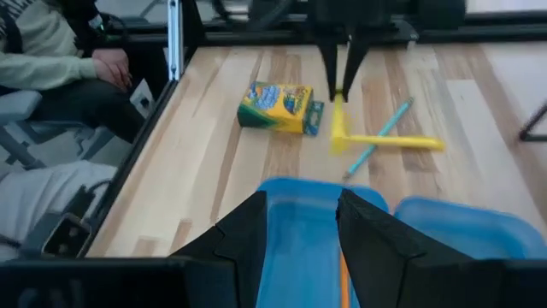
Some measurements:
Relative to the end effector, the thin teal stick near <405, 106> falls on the right.
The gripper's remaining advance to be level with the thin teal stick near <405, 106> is 31 cm.
